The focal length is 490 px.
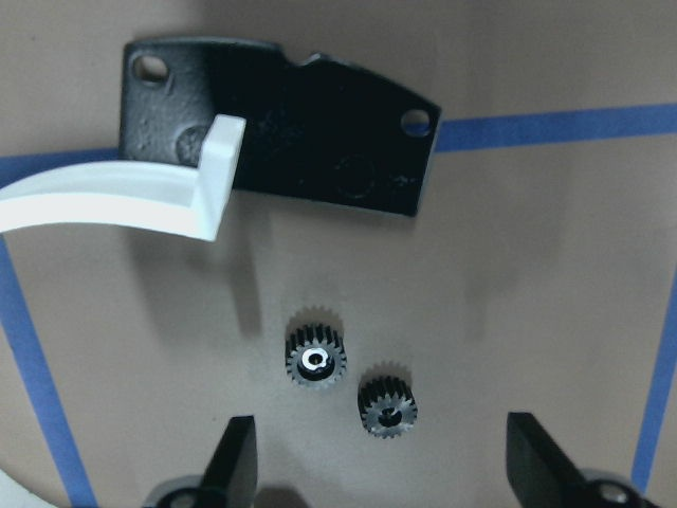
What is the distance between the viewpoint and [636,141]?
0.585 feet

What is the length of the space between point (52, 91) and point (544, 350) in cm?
20.6

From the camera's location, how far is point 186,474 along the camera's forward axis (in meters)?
0.21

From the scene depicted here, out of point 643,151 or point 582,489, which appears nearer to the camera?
point 582,489

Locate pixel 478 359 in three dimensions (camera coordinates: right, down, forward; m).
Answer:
(0.057, 0.045, 0.207)

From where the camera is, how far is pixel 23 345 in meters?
0.18

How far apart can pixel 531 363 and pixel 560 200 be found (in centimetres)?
7.3

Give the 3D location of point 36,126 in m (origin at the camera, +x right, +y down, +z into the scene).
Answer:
(-0.095, -0.039, 0.151)

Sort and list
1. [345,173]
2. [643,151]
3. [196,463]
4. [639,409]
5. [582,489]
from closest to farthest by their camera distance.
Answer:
[582,489] < [345,173] < [643,151] < [196,463] < [639,409]

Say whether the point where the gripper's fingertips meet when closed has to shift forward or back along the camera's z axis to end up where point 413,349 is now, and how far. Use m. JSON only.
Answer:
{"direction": "forward", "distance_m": 0.040}

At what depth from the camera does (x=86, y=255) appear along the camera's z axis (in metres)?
0.17

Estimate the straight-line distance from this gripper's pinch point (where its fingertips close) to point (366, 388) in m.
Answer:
0.04

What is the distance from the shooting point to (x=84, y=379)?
187 mm

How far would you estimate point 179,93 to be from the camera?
0.14m

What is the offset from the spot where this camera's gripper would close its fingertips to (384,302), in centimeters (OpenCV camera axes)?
(0.4, -3.9, 3.0)

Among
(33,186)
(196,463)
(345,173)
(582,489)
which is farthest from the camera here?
(196,463)

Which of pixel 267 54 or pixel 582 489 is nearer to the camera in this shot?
pixel 582 489

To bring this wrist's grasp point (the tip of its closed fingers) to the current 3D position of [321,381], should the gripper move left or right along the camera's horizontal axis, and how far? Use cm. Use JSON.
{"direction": "left", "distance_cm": 2.0}

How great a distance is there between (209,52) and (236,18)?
16 millimetres

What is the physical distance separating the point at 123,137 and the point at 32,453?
137 millimetres

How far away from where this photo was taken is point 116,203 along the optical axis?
5.07 inches

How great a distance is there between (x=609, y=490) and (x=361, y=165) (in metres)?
0.11

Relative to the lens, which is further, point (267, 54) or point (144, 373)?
point (144, 373)

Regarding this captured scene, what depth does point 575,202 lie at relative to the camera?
18.5 cm

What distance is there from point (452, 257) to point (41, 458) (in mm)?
182

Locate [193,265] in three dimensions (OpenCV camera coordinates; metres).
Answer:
(-0.054, 0.004, 0.175)

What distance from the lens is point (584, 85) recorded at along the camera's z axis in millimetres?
168
